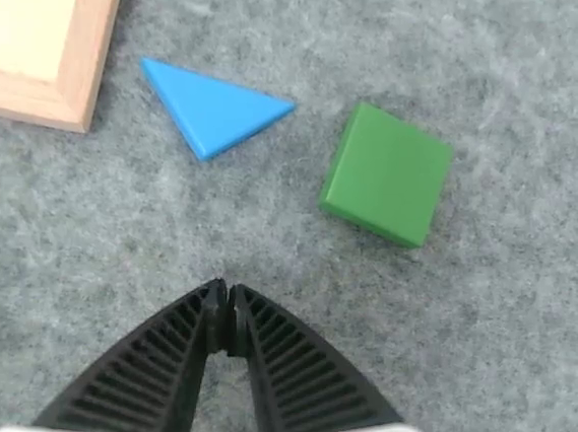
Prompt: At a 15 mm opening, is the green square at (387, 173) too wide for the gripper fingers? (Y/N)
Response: Y.

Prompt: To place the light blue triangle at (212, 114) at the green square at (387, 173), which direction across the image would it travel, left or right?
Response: Right.

